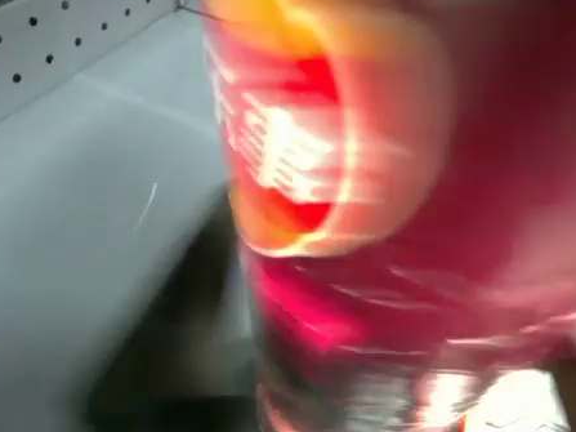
How much distance lies between the spot at pixel 4,206 and the spot at pixel 115,182, point to point in cm? Digits only.
=> 5.0
Find the distance between the spot at pixel 115,182 and the camera. (in cm) Digits only.
=> 23.8
the spot at pixel 124,108 further than 60 cm from cam
True or false?
=> false
Report the depth value at the spot at pixel 105,59. (in cm) Digits only.
=> 31.4
Distance between the spot at pixel 143,103 and the spot at pixel 205,169 please
(in cm) Digits only.
=> 7.4
Guess how far the spot at pixel 205,169 is from the lens. (in cm) Digits only.
=> 25.4
Report the depth difference of the spot at pixel 143,103 with respect to the spot at pixel 50,223. (in cm) Digits only.
=> 7.8
the depth at the spot at pixel 4,206 in cm? Digits only.
=> 21.1
